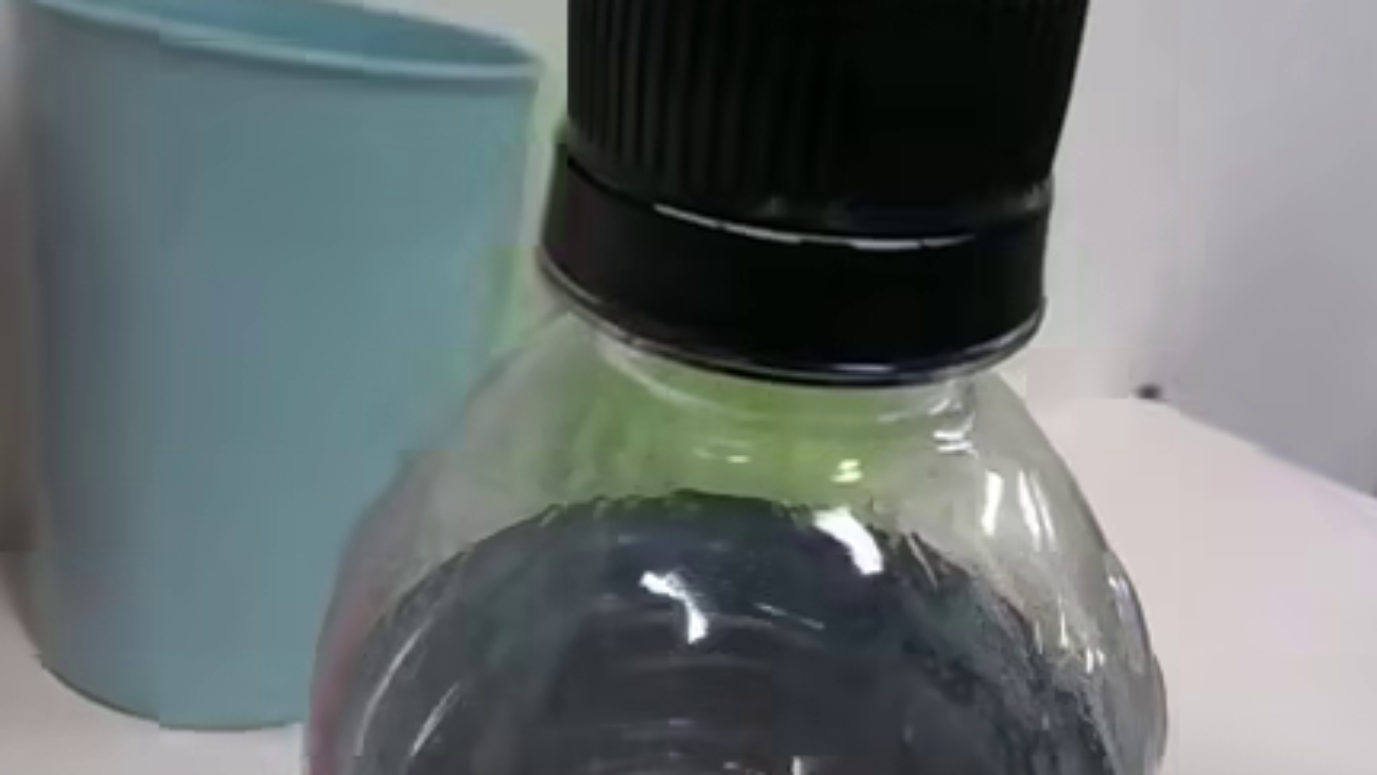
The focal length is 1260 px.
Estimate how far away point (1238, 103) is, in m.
0.895
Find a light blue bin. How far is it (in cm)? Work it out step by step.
Pixel: (243, 269)
Endpoints: (39, 350), (489, 350)
Apparent span = 489 - 39 = 450 px
Physical span ≈ 13.8 cm
Depth = focal length · physical span / apparent span = 1260 · 13.8 / 450 = 38.6 cm
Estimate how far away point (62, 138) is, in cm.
35.0
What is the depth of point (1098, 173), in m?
0.833
